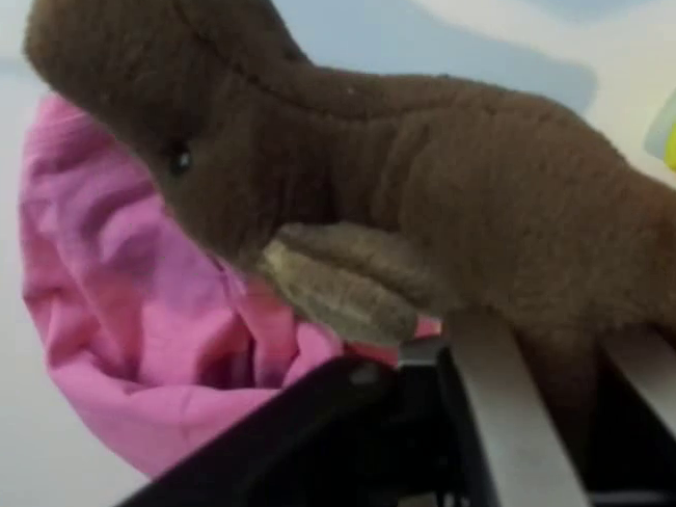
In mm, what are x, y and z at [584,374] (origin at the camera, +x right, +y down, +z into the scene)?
(41, 20, 127)

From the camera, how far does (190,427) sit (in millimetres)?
330

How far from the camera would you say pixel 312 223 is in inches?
5.33

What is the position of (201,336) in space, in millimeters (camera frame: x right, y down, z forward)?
(-58, 35, 328)

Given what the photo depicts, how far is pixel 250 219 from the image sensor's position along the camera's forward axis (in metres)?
0.133

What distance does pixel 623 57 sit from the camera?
0.300 m

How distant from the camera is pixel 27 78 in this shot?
321 millimetres

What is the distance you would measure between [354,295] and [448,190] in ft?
0.084

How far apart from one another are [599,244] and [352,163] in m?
0.044

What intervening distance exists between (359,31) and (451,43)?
37 millimetres

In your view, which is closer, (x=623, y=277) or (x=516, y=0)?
(x=623, y=277)

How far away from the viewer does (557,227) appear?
125 mm

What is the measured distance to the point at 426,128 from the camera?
0.130 m

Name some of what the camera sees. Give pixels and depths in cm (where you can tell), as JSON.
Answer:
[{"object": "crumpled pink cloth", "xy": [136, 287]}, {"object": "broad rounded snout", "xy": [102, 28], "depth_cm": 12.2}]

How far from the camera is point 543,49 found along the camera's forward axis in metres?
0.300

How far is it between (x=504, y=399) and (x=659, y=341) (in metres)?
0.037

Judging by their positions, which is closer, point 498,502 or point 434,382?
point 498,502
